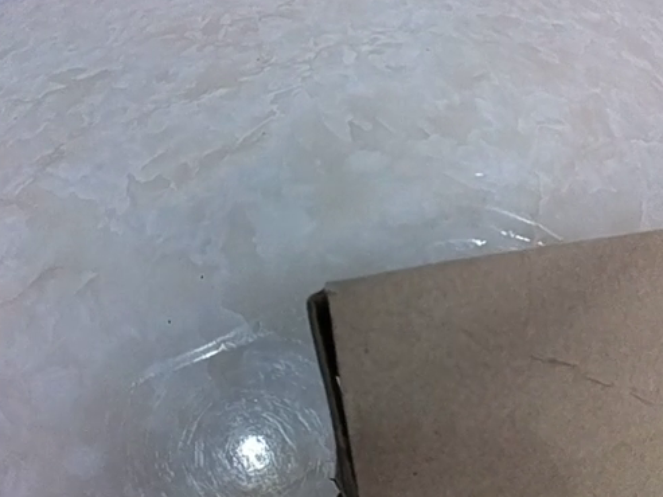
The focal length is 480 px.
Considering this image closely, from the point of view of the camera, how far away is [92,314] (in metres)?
0.177

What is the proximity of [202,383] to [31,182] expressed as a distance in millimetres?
148

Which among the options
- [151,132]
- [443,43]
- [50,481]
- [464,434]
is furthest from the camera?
[443,43]

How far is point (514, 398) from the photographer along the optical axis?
6.0 centimetres

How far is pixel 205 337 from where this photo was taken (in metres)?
0.173

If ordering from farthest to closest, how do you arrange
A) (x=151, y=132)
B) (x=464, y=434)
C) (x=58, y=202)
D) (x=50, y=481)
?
(x=151, y=132)
(x=58, y=202)
(x=50, y=481)
(x=464, y=434)

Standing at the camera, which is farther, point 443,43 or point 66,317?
point 443,43

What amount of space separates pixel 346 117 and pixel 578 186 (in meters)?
0.121

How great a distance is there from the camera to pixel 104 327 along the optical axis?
175 millimetres

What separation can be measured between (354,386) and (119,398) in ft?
0.440

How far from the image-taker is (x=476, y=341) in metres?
0.065

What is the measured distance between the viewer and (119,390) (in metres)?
0.162

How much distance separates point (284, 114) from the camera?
0.232 meters

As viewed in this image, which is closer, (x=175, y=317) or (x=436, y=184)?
(x=175, y=317)

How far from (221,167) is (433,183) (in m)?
0.098

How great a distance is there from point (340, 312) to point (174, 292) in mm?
132

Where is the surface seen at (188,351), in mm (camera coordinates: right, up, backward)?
(-54, -38, -170)

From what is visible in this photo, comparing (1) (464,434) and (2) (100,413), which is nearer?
(1) (464,434)

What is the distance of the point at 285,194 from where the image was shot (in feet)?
0.679

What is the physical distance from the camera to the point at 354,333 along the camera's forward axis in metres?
0.066

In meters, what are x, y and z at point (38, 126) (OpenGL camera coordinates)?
(-0.171, 0.072, -0.235)

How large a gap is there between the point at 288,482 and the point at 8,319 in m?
0.141

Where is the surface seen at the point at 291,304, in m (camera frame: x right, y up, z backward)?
(-0.015, -0.021, -0.180)
